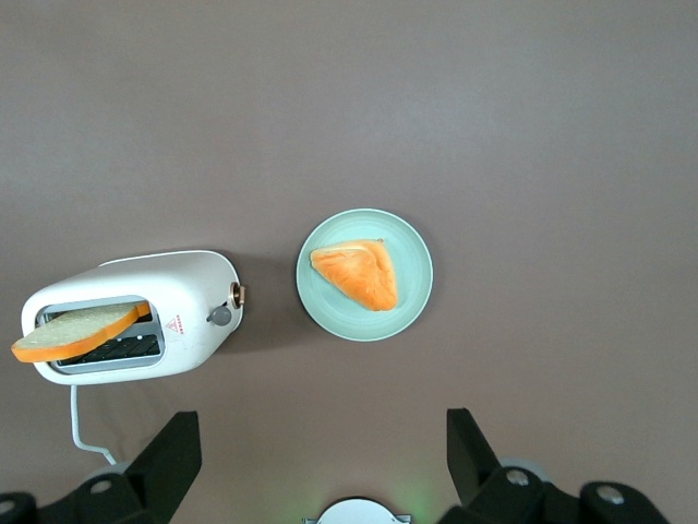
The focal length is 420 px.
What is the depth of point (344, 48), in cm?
57.9
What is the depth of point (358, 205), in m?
0.619
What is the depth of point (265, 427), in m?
0.693
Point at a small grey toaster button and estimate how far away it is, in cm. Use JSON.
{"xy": [221, 317], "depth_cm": 50.1}
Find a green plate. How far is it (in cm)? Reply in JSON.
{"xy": [327, 314], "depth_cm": 63.8}
